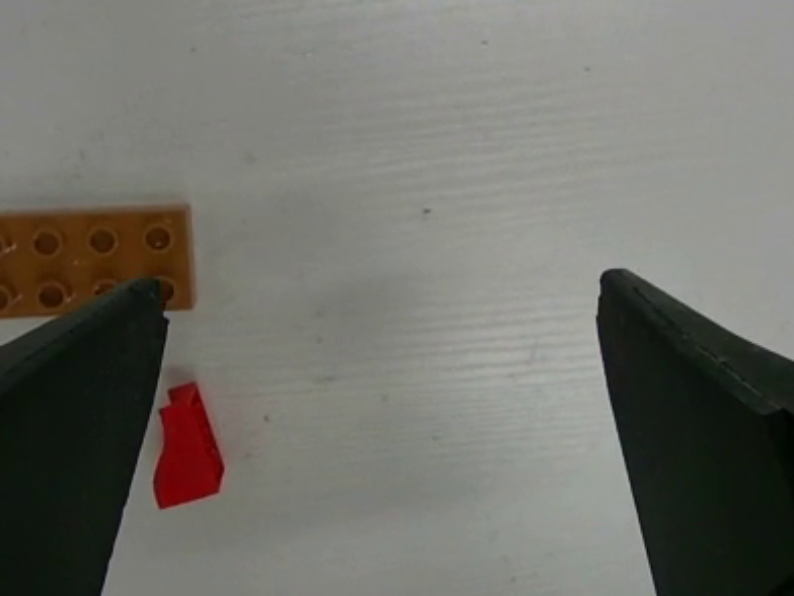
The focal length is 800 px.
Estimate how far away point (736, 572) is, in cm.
8.7
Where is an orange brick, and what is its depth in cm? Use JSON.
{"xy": [43, 263], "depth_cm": 23.5}
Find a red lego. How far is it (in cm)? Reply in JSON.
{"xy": [190, 465], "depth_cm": 24.5}
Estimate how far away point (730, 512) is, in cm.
8.8
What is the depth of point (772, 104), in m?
0.26
